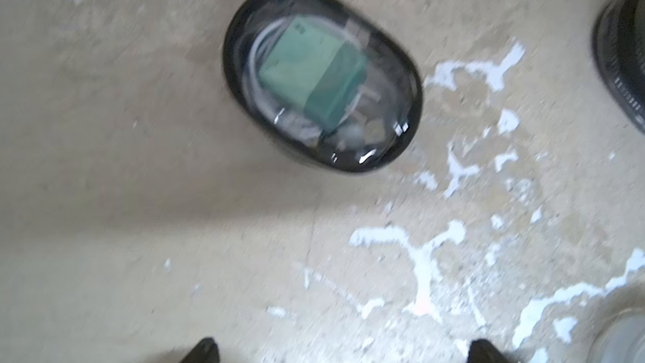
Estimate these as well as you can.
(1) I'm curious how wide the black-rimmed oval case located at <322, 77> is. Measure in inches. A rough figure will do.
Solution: 4 in.
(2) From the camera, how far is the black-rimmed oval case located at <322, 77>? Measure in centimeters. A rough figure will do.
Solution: 17 cm.
